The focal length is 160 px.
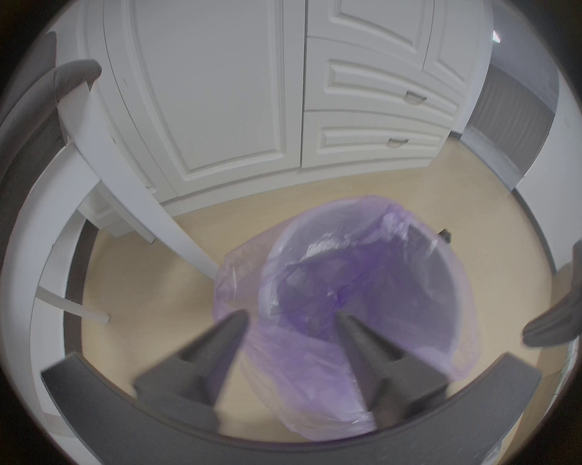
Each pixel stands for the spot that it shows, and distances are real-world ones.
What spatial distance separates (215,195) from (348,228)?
0.454 meters

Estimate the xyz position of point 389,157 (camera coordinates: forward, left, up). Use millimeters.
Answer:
(553, -412, 315)

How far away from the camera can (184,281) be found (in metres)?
0.369

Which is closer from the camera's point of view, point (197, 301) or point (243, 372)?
point (243, 372)

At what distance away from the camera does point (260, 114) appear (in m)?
0.318

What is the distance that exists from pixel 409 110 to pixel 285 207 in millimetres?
563

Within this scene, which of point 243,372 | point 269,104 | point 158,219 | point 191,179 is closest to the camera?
point 158,219

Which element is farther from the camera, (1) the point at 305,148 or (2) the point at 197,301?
(1) the point at 305,148

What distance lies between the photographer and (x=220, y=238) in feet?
1.458

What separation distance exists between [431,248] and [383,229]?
0.068 meters

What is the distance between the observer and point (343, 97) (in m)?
0.320

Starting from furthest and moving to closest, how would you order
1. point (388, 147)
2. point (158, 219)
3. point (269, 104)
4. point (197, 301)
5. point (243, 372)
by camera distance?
point (388, 147)
point (197, 301)
point (269, 104)
point (243, 372)
point (158, 219)

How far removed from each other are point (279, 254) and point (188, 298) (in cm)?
34.8

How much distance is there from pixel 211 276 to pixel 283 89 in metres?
0.418

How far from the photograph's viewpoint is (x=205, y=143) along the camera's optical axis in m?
0.331

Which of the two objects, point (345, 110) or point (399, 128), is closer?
point (345, 110)

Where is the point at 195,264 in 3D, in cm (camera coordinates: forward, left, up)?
(19.9, 13.3, -4.5)

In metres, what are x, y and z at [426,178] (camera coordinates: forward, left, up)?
(0.631, -0.703, 0.285)

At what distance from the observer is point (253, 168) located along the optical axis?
0.440 m

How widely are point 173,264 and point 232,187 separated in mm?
304

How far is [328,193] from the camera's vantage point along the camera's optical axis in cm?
54.3

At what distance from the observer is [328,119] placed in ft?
1.216

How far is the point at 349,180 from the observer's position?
0.583 meters
